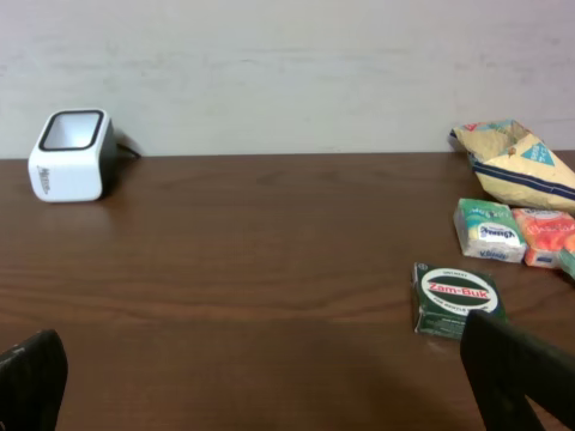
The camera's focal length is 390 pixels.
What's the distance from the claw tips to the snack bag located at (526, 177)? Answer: around 42.8 cm
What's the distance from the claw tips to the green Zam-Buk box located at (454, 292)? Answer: around 26.9 cm
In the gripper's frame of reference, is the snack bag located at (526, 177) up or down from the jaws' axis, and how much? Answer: 6.2 cm down
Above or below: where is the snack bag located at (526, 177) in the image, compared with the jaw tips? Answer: above
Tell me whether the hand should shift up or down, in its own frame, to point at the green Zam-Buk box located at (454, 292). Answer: down
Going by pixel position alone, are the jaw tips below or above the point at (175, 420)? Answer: above
